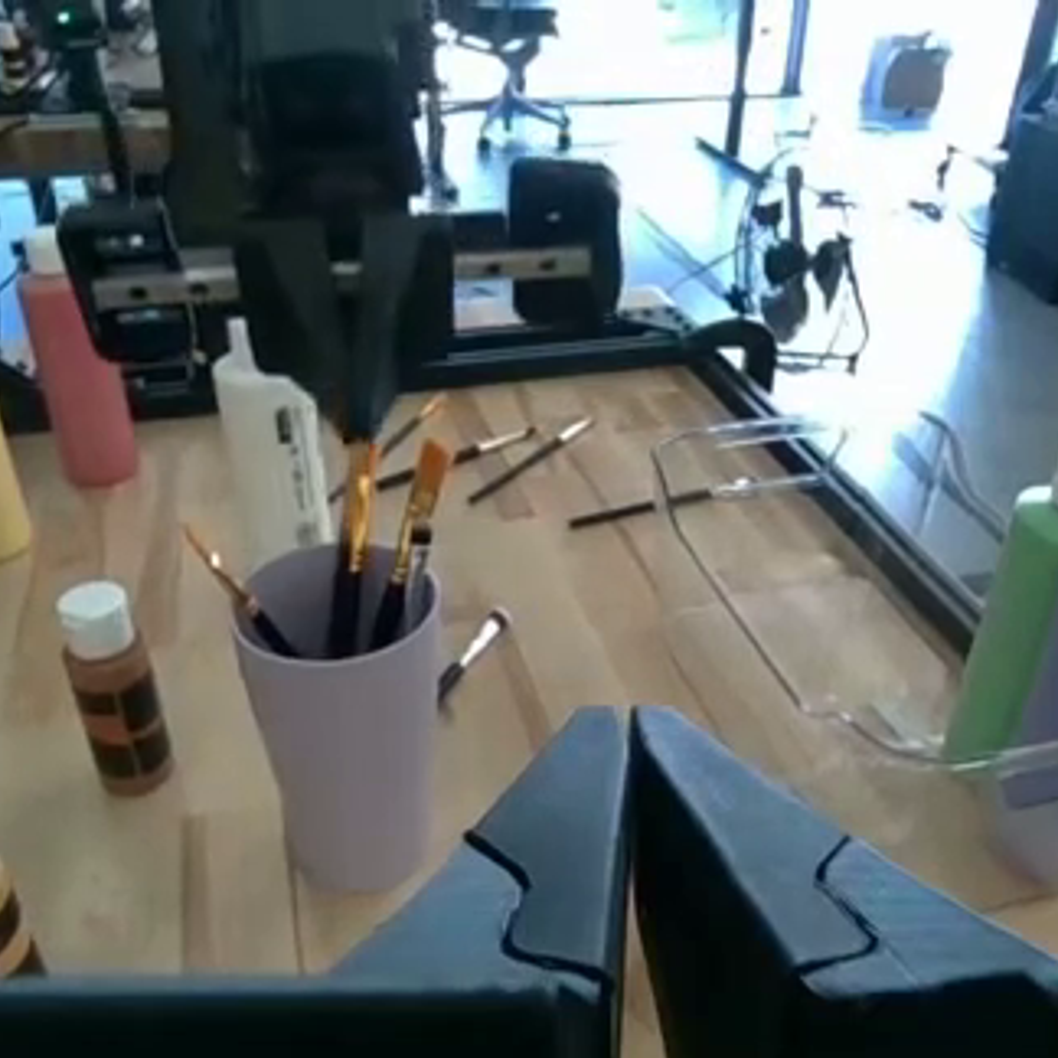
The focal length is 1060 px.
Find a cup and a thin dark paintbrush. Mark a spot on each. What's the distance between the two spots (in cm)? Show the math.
Cup: pixel (344, 713), depth: about 38.0 cm
Thin dark paintbrush: pixel (432, 468), depth: about 38.9 cm
Difference across the image: about 9.4 cm
Depth difference = 38.9 - 38.0 = 0.9 cm
Total distance = sqrt(difference across the image^2 + depth difference^2) = sqrt(9.4^2 + 0.9^2) = 9.4 cm
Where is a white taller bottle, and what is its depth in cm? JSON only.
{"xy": [266, 406], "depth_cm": 53.2}
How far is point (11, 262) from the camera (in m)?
1.756
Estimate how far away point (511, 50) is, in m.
4.187
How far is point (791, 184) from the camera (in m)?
2.683
